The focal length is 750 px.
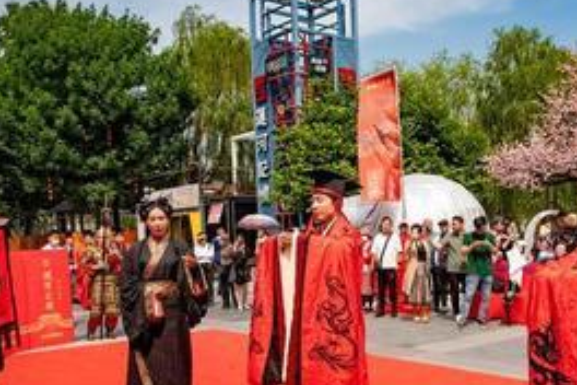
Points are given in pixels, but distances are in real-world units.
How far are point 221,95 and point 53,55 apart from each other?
9422mm

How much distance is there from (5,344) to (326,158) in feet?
48.0

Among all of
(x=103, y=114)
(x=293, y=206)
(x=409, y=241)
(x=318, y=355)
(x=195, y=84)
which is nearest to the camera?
(x=318, y=355)

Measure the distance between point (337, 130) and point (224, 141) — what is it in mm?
12372

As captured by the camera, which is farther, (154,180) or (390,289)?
(154,180)

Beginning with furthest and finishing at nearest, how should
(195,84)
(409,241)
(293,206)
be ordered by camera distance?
(195,84)
(293,206)
(409,241)

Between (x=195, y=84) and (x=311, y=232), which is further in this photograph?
(x=195, y=84)

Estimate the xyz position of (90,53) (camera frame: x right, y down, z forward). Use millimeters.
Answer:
(-6778, -4737, 28646)

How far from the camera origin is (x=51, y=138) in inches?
1068

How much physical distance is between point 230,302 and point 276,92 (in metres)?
17.6

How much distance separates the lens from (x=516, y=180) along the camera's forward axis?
23728 mm

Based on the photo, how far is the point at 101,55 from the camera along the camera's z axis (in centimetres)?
2853

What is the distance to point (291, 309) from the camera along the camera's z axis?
4.45m

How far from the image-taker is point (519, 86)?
103 feet

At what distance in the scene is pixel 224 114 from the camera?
35769mm

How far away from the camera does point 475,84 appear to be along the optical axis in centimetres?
3360

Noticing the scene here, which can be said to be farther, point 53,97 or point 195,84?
point 195,84

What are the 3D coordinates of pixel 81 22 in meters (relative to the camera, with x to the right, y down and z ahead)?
(-7.35, -6.03, 29.96)

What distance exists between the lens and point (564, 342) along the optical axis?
97.9 inches

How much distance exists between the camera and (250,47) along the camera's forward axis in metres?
36.1

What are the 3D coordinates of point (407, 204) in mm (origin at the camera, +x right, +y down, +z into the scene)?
(3739, 376, 23258)

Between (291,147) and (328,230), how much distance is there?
2034 centimetres

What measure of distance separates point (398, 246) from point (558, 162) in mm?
11576
